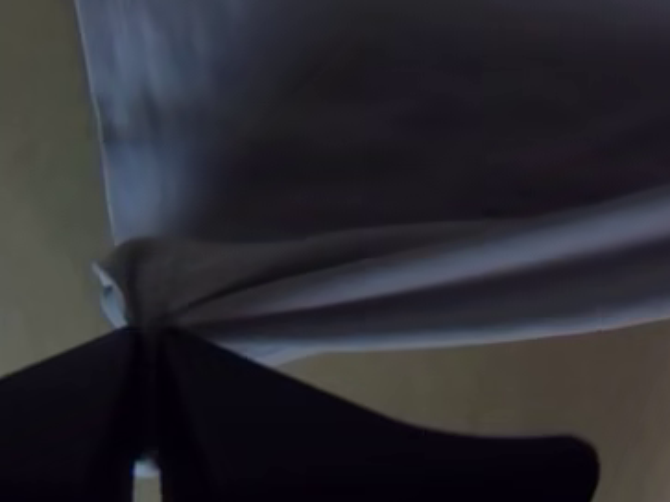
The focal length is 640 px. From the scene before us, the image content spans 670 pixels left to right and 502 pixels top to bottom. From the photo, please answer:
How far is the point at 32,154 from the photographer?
7.24 inches

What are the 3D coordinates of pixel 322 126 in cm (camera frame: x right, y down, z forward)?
(-0.4, -3.9, 20.2)

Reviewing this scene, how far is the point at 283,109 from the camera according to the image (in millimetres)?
199

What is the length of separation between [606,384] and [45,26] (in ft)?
0.90

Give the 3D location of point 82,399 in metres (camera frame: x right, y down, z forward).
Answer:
(-0.027, 0.017, 0.066)

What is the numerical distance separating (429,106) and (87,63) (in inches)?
4.42

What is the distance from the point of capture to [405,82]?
8.10 inches

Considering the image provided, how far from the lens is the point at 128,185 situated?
193 millimetres

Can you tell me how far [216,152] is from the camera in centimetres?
19.7

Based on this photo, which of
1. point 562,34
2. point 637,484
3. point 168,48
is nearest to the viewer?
point 168,48

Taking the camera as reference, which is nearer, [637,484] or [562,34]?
[562,34]

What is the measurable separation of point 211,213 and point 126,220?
1.08 inches

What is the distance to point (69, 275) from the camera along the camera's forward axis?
195 millimetres

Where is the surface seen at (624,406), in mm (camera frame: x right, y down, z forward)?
(144, 76, 280)

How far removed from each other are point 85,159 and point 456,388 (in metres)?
0.16

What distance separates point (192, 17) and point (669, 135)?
0.19 m

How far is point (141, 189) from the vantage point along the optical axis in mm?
194

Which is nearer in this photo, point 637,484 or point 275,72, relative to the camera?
point 275,72

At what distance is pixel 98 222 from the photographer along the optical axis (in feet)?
0.64

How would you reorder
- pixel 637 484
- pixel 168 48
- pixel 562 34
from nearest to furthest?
1. pixel 168 48
2. pixel 562 34
3. pixel 637 484

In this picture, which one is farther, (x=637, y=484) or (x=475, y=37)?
(x=637, y=484)

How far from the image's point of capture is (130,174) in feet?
0.63

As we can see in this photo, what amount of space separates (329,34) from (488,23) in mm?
58
